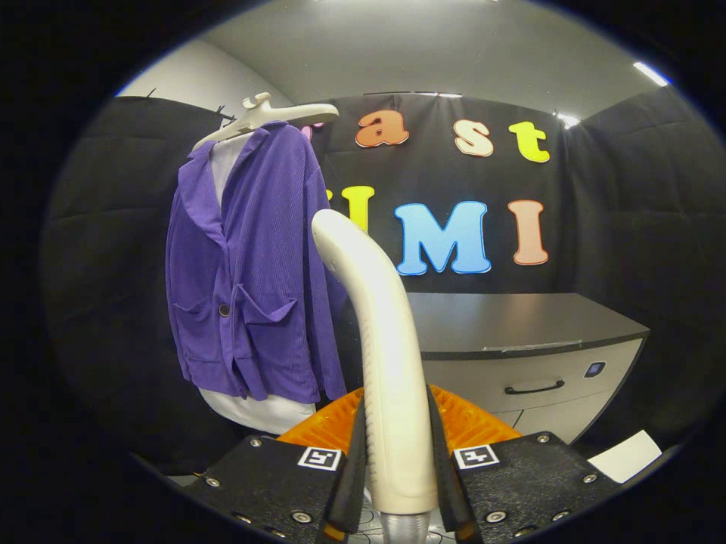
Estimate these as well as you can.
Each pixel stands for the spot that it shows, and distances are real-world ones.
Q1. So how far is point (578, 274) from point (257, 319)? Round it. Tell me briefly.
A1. Estimated: 1.11m.

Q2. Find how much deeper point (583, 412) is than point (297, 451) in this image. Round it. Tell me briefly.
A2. Around 0.19m deeper.

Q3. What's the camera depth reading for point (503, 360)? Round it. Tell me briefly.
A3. That's 0.28m.

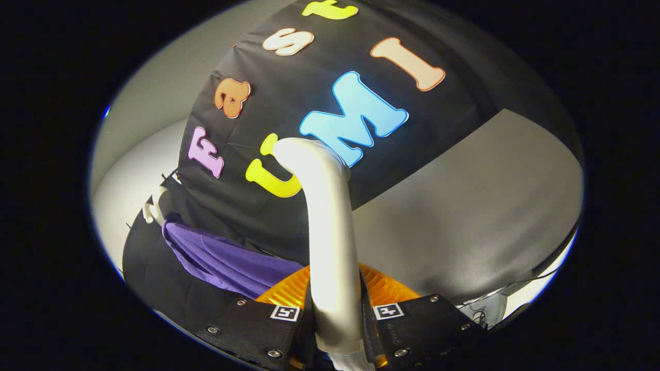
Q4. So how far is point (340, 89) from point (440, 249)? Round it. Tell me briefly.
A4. Estimated: 0.63m.

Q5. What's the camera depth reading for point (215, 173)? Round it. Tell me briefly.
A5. That's 0.81m.

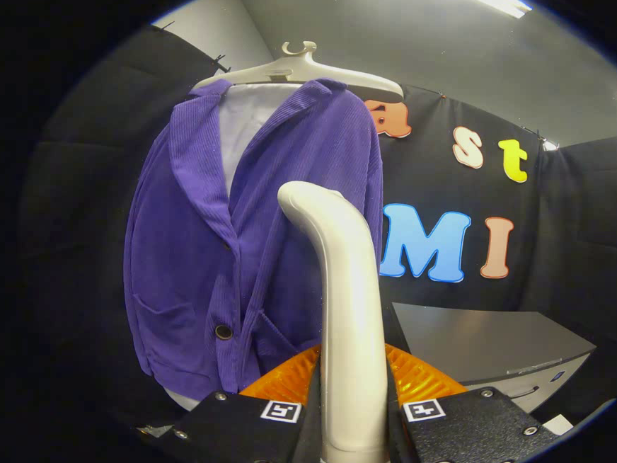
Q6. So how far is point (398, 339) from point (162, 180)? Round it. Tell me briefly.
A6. Estimated: 0.47m.

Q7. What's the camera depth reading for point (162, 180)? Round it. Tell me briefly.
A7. That's 0.26m.

